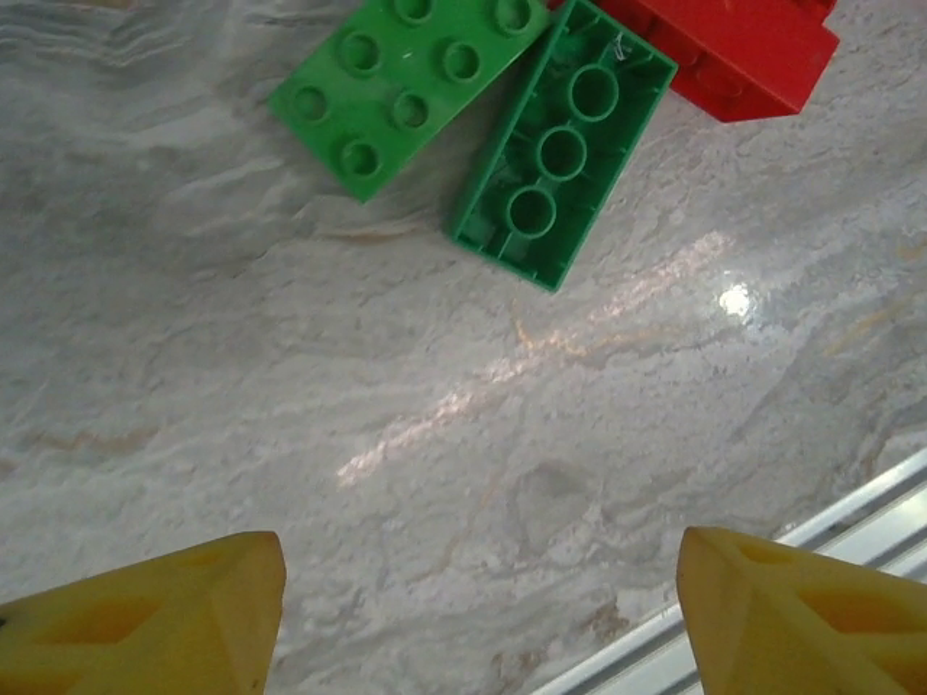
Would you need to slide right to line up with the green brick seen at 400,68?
No
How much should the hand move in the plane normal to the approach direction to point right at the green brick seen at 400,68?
Go 0.018 m to the left and 0.074 m up.
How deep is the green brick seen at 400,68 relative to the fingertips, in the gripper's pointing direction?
I'd say 0.076 m.
